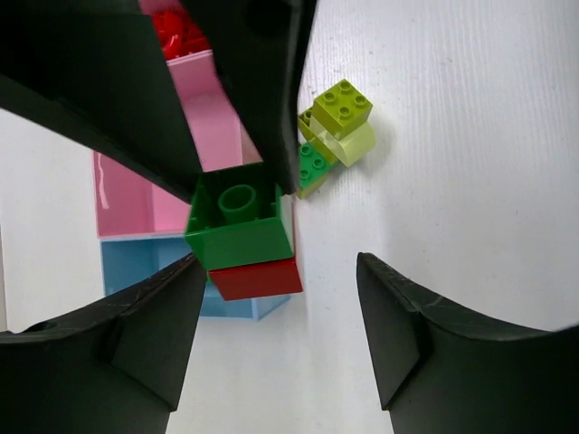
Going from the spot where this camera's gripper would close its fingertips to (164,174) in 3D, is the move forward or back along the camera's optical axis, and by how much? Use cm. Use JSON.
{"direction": "back", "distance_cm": 3.9}

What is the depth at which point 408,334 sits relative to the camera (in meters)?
0.078

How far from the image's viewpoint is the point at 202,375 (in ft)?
1.270

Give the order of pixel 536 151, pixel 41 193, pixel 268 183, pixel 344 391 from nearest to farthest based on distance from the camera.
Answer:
pixel 268 183 → pixel 536 151 → pixel 344 391 → pixel 41 193

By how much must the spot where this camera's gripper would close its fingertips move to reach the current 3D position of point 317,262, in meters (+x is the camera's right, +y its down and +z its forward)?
(0.030, 0.022, 0.188)

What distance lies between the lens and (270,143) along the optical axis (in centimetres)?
9.3

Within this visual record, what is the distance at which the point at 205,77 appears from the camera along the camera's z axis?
33.1cm

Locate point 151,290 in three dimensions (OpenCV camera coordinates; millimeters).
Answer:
(-40, 20, 101)

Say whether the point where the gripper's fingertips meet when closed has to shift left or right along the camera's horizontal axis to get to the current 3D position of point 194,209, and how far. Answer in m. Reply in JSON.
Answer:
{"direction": "left", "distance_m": 0.027}

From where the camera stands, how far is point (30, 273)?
483 millimetres

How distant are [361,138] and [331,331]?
17.9 centimetres

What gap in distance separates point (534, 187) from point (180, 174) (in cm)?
27.5

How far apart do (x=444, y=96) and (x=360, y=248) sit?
148 mm

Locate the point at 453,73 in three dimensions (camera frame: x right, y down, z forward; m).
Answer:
(0.134, -0.123, 0.292)

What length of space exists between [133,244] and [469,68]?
0.359m

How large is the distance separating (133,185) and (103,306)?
1.065 feet

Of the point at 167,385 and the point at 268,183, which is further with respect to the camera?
the point at 268,183

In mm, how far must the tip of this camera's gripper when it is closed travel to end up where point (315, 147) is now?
180

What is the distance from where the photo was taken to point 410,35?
30.3 centimetres

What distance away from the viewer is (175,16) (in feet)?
1.124

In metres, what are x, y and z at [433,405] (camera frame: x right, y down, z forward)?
(0.027, 0.035, 0.067)

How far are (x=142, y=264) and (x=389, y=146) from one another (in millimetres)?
283

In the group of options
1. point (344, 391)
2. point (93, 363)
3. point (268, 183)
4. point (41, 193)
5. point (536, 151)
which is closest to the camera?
point (93, 363)

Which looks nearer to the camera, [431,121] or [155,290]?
[155,290]

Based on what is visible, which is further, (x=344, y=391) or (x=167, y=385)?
(x=344, y=391)

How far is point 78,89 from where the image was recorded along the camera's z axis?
79 mm

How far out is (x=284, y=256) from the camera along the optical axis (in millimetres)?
120
